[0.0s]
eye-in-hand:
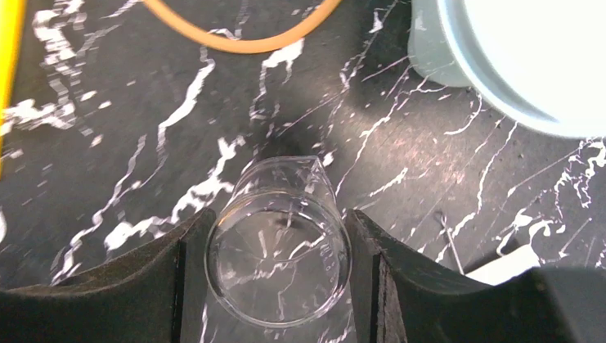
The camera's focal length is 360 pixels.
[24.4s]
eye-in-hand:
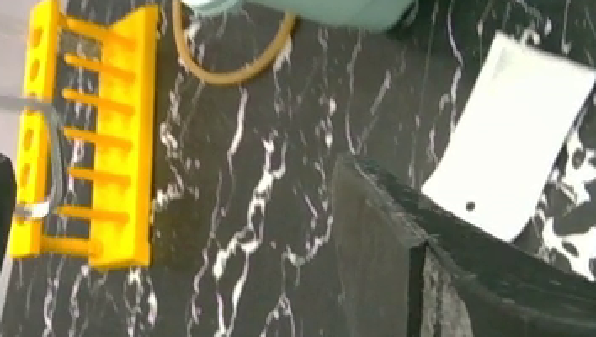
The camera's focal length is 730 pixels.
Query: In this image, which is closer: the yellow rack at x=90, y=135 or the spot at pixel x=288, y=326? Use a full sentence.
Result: In this photo, of the yellow rack at x=90, y=135 and the spot at pixel x=288, y=326, the one closer to the camera is the spot at pixel x=288, y=326.
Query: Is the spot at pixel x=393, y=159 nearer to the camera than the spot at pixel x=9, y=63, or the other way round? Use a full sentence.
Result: Between the spot at pixel x=9, y=63 and the spot at pixel x=393, y=159, the one that comes first in depth is the spot at pixel x=393, y=159.
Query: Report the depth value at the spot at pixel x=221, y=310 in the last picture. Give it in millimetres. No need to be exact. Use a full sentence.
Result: The camera sees the spot at pixel x=221, y=310 in the last picture at a depth of 536 millimetres.
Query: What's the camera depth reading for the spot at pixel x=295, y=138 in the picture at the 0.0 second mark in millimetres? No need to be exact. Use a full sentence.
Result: The scene depth at the spot at pixel x=295, y=138 in the picture at the 0.0 second mark is 217 millimetres.
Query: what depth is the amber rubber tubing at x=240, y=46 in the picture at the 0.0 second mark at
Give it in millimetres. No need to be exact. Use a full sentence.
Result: Measured from the camera, the amber rubber tubing at x=240, y=46 in the picture at the 0.0 second mark is 207 millimetres away.
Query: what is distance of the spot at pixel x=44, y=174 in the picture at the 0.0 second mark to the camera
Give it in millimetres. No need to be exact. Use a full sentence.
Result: The z-distance from the camera to the spot at pixel x=44, y=174 in the picture at the 0.0 second mark is 230 millimetres.
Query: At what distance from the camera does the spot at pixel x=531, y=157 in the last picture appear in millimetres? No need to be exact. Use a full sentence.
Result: Seen from the camera, the spot at pixel x=531, y=157 in the last picture lies at a depth of 383 millimetres.
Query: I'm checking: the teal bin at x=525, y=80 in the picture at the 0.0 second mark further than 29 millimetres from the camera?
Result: yep
